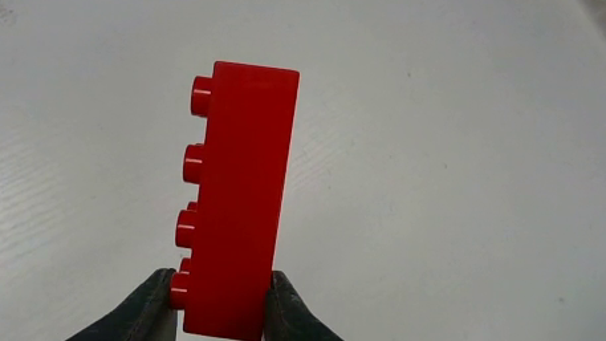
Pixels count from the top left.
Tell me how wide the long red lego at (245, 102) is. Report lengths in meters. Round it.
It's about 0.02 meters across.
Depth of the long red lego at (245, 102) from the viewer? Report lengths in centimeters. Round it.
Estimated at 11 centimeters.
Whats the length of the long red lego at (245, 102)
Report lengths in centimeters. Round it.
My estimate is 6 centimeters.
